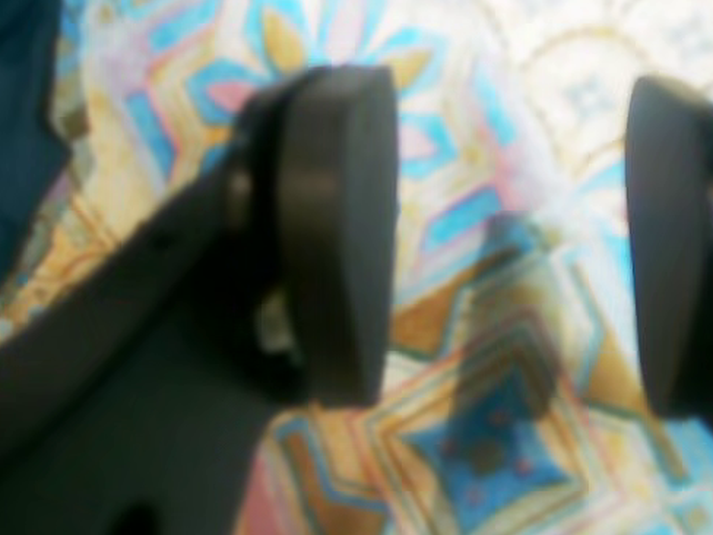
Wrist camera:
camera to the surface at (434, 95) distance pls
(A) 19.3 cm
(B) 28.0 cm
A
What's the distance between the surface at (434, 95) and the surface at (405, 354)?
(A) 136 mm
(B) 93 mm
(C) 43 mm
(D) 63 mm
D
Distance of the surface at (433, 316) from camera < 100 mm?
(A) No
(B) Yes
A
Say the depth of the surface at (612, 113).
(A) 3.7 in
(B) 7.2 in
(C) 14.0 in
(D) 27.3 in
B
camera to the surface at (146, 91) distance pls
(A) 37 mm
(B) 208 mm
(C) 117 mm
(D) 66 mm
B
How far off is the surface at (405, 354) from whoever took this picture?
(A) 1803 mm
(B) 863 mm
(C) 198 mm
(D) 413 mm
C
